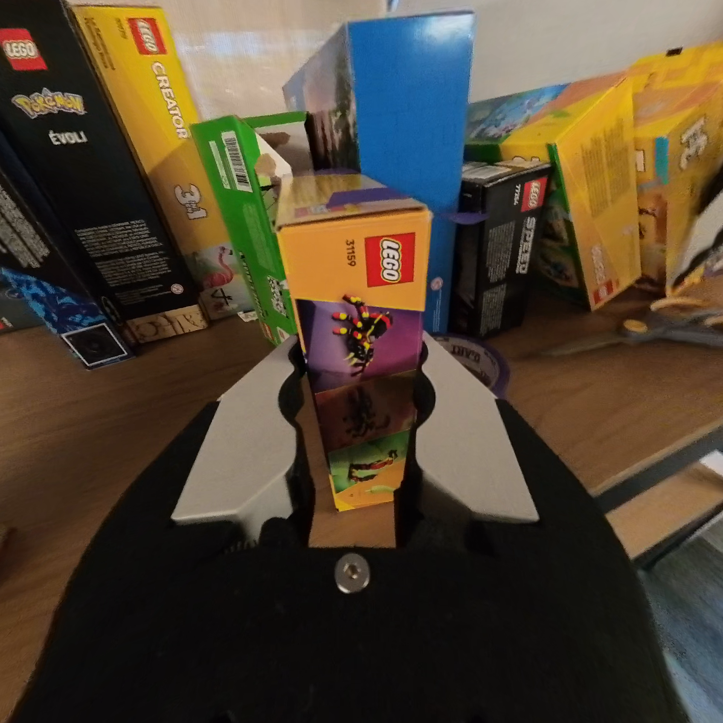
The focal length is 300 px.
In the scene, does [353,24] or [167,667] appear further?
[353,24]

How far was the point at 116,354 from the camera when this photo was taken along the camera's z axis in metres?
0.318

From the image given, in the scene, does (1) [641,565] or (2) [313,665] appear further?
(1) [641,565]

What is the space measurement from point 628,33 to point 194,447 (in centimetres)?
51.4

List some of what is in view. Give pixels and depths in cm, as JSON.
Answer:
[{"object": "yellow box", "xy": [156, 129], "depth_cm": 26.9}, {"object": "tall blue box", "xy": [411, 109], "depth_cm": 18.4}, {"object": "green box", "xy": [242, 219], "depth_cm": 23.4}, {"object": "smaller black box", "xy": [501, 242], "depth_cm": 23.9}, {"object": "narrow orange box", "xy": [354, 289], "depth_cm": 9.6}, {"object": "round purple disc", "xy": [481, 360], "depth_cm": 25.5}]

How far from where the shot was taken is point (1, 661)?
0.139 metres

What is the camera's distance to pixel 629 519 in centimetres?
62.7

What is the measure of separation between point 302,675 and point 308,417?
20.4 cm

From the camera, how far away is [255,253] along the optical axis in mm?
248

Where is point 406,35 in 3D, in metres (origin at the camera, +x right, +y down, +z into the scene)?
(0.024, -0.176, 0.163)

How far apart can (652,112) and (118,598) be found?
0.385 metres

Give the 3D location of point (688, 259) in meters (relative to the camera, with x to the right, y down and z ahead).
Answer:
(0.285, -0.089, 0.264)

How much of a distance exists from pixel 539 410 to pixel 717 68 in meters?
0.335

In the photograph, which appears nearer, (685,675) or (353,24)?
(353,24)

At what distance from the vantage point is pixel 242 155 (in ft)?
0.610

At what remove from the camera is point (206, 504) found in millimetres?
64

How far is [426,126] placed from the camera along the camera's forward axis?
0.191 m

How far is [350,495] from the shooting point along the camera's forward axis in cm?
16.3
